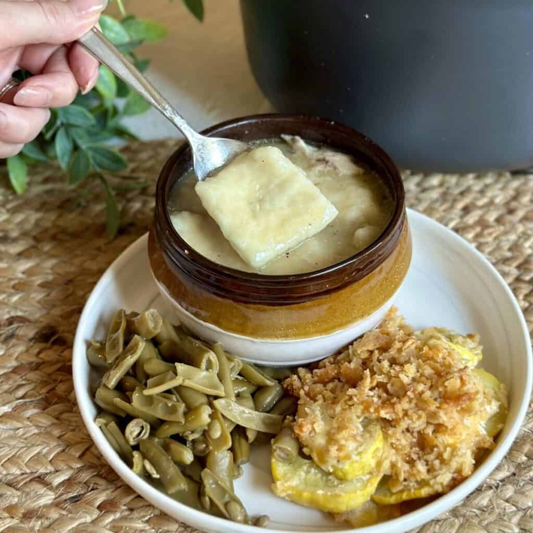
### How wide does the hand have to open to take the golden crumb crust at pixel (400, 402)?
9.1 centimeters

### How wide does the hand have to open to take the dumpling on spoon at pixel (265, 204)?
5.5 centimeters

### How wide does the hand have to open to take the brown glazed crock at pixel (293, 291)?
12.0 centimeters

